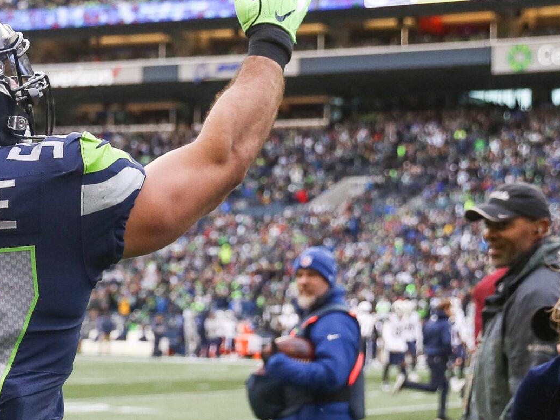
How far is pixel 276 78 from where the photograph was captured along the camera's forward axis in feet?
7.59

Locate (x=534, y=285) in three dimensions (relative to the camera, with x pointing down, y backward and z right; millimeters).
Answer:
(258, -4394, 863)

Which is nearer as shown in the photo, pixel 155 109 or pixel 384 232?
pixel 384 232

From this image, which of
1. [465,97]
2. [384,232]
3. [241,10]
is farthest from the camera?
[465,97]

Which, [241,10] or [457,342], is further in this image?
[457,342]

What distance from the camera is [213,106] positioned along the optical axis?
91.2 inches

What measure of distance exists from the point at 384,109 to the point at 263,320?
1270cm

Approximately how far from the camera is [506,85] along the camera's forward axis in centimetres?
3864

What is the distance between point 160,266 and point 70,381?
14832mm

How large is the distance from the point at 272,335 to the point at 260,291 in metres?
23.2

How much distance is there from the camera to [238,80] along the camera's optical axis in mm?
2308

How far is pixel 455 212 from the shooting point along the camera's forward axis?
33.5 m

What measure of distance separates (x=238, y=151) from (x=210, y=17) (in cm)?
3683

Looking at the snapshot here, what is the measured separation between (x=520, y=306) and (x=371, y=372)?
891 inches

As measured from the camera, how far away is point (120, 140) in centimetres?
4126

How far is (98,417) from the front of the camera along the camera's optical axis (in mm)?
15428

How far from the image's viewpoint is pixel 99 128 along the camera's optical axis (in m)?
42.5

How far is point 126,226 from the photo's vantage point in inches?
86.1

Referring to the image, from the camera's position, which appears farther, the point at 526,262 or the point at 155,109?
the point at 155,109

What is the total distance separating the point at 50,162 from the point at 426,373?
78.8 feet

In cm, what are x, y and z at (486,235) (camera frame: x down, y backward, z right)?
(9, -475, 76)

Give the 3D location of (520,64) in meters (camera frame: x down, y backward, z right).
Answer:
(-3.95, -35.25, 6.53)

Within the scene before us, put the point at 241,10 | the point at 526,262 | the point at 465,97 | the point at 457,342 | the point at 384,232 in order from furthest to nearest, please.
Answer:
the point at 465,97 > the point at 384,232 > the point at 457,342 > the point at 526,262 > the point at 241,10
